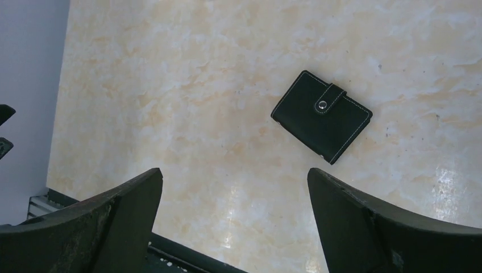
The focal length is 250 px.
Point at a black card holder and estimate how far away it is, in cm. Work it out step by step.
Position in the image: (320, 115)
Edge pixels: (288, 89), (353, 139)
Apparent span = √((353 - 288)² + (139 - 89)²) = 82 px
True span ≈ 10.3 cm
Distance from the camera = focal length × true span / apparent span = 250 × 10.3 / 82 = 31.4 cm
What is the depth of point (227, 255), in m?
0.375
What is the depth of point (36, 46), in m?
0.627
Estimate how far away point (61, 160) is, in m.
0.605
